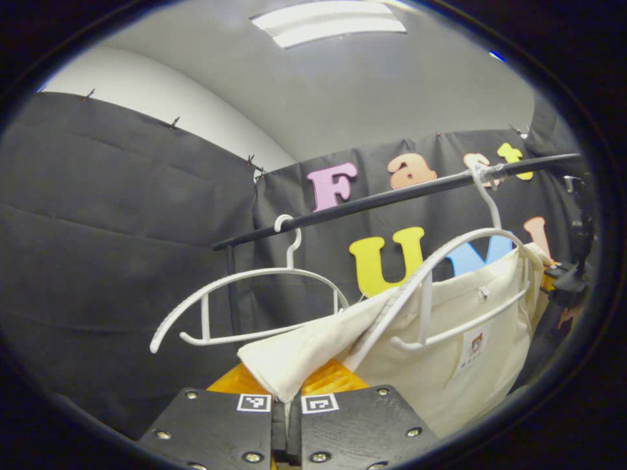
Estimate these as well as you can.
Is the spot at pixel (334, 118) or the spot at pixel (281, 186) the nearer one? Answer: Pretty sure it's the spot at pixel (281, 186).
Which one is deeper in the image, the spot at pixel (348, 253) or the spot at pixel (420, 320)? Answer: That's the spot at pixel (348, 253).
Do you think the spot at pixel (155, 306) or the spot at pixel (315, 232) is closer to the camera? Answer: The spot at pixel (155, 306) is the nearer one.
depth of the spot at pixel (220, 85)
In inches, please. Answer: 62.8 inches from the camera.
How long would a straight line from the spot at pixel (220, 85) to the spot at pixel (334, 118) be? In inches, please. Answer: My estimate is 56.3 inches.
